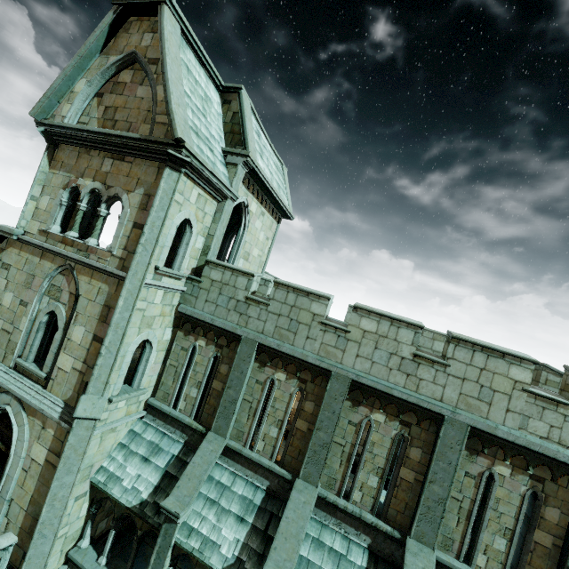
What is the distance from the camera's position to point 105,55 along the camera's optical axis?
32.4 feet

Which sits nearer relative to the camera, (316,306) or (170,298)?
(316,306)

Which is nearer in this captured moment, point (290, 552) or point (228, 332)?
point (290, 552)

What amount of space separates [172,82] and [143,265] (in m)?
5.49

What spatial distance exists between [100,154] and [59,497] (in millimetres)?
10565

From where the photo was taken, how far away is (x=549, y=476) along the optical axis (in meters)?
7.13

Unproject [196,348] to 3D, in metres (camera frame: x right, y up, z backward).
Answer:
(-3.25, -2.33, -10.44)

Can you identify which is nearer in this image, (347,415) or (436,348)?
(347,415)

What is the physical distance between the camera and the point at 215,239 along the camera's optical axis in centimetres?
1115

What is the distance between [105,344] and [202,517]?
5.86 meters

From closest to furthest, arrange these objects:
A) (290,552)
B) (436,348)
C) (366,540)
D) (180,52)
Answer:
(290,552) < (366,540) < (180,52) < (436,348)

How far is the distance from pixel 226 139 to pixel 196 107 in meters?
2.10

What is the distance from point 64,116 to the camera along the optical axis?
32.9 ft

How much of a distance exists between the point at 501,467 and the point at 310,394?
526 centimetres

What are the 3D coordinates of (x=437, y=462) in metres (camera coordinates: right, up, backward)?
(4.11, -4.78, -7.62)

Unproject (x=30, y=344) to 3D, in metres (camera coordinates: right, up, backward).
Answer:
(-8.45, -2.00, -9.48)

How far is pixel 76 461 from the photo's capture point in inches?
317

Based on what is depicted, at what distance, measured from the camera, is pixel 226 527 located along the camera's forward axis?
823cm

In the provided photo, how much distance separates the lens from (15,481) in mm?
8477

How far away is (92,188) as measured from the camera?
9.56 meters

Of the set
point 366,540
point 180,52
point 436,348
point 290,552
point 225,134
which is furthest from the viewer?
point 225,134

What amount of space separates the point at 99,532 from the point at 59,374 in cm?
636

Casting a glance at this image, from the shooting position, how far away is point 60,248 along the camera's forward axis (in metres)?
9.65
